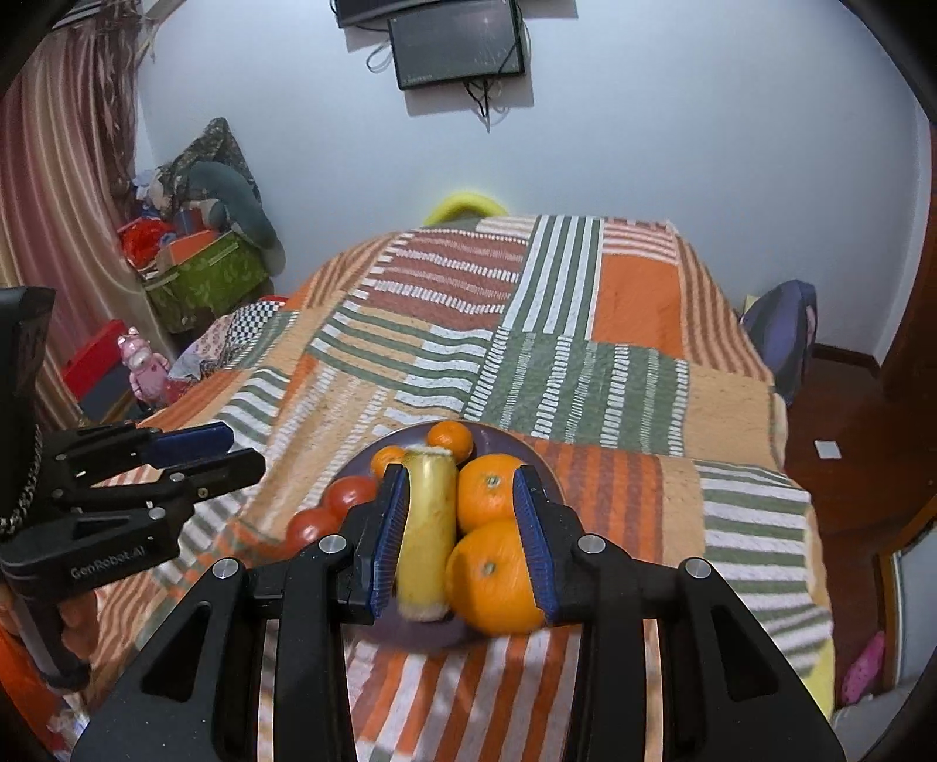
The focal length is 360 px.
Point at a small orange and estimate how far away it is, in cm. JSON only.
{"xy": [450, 435], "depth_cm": 27.8}
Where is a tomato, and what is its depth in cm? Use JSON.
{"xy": [349, 490], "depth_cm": 24.4}
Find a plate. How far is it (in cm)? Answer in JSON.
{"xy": [392, 630], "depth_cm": 19.3}
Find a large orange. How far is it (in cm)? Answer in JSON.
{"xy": [489, 591], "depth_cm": 16.0}
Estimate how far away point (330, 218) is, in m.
1.274
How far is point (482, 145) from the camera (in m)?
0.976
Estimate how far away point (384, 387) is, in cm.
37.5
